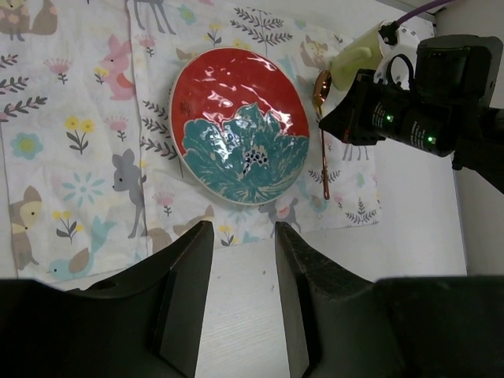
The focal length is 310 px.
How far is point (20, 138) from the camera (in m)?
0.30
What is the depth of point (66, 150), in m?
0.32
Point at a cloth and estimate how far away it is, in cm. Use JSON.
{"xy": [104, 193], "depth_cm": 33.7}
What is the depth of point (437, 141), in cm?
33.2
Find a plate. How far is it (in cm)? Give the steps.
Pixel: (239, 122)
Endpoints: (183, 69), (295, 180)
Span in the image = √((295 − 183)² + (180 − 69)²) = 158 px
Real span ≈ 21.1 cm
Depth = focal length × real span / span in the image = 310 × 21.1 / 158 = 41.4 cm
